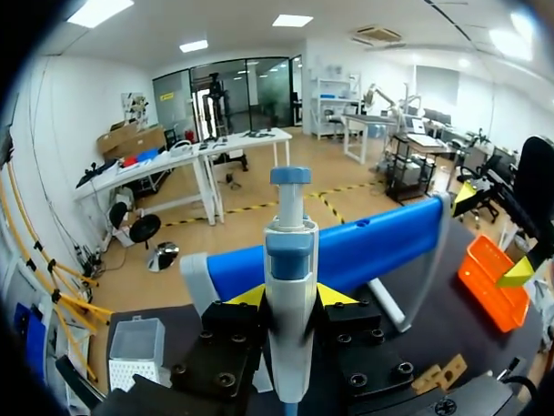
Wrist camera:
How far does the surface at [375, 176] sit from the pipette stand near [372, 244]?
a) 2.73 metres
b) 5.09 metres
a

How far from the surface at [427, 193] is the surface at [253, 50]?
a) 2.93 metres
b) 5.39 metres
b

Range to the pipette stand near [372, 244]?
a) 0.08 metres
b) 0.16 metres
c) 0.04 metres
b

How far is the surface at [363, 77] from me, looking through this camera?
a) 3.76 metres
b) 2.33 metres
a

